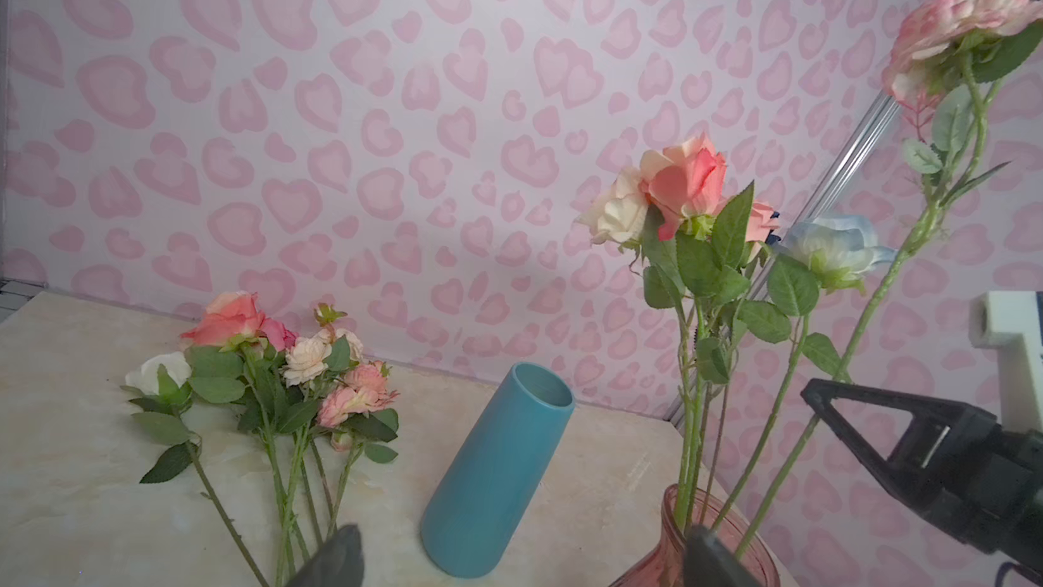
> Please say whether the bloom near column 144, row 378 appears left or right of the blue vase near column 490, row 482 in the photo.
left
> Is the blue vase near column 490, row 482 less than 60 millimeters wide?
Nope
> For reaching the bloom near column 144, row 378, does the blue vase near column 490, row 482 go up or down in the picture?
up
